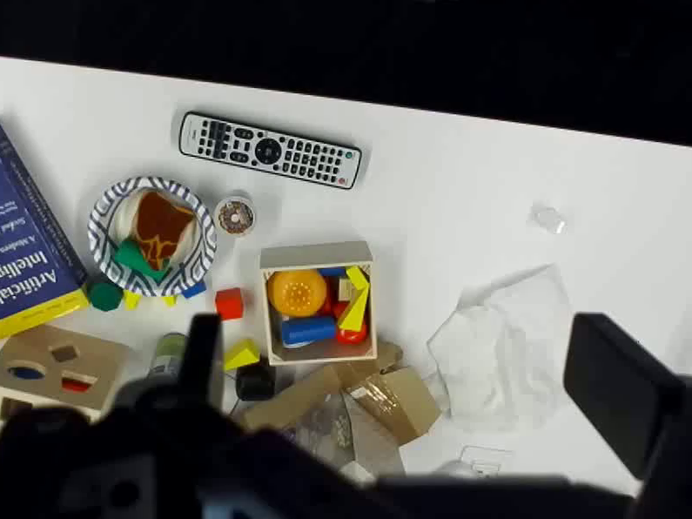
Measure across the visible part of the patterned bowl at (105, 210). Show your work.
Actual span ≈ 15.3 cm
Opposite edges: (87, 230), (215, 243)
Span in pixels = √((215 - 87)² + (243 - 230)²) = 129 px
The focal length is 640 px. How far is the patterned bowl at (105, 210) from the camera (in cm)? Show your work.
Depth = focal length × actual span / span in pixels = 640 × 15.3 / 129 = 75.9 cm
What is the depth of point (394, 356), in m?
0.852
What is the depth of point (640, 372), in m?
0.128
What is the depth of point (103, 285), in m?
0.777
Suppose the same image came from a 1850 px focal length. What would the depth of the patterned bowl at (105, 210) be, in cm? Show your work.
Depth = focal length × actual span / span in pixels = 1850 × 15.3 / 129 = 219.4 cm
